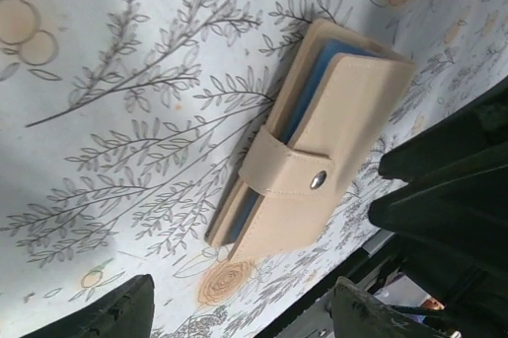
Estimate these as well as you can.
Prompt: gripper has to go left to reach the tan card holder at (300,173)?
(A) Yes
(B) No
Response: (B) No

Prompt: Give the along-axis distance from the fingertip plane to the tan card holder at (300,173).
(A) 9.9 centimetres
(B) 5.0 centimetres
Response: (B) 5.0 centimetres

